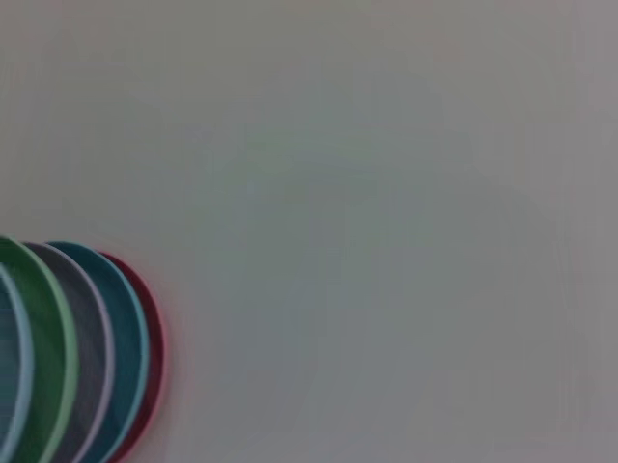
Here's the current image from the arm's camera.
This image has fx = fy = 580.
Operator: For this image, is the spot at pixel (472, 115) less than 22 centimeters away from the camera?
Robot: no
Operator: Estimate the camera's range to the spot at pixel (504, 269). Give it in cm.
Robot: about 42.0 centimeters
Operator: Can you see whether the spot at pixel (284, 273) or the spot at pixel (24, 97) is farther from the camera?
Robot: the spot at pixel (24, 97)
